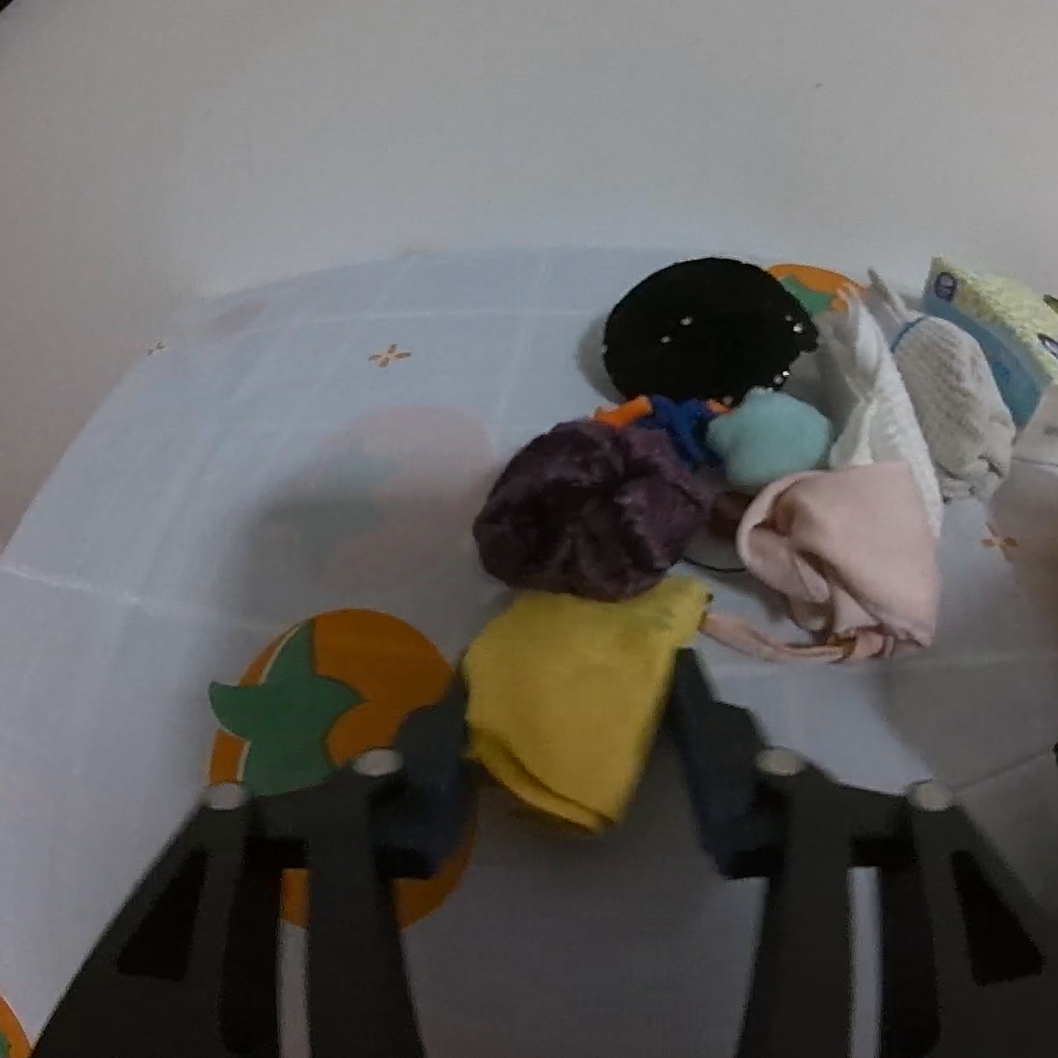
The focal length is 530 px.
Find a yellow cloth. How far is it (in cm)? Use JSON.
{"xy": [577, 702], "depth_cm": 10.7}
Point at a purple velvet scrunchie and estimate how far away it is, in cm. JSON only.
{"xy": [594, 523], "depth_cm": 12.5}
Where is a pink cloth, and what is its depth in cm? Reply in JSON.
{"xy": [849, 557], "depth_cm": 11.8}
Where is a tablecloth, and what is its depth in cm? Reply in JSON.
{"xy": [168, 497], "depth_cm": 17.8}
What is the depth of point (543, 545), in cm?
12.5
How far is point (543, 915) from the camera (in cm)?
9.4
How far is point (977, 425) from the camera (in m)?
0.137
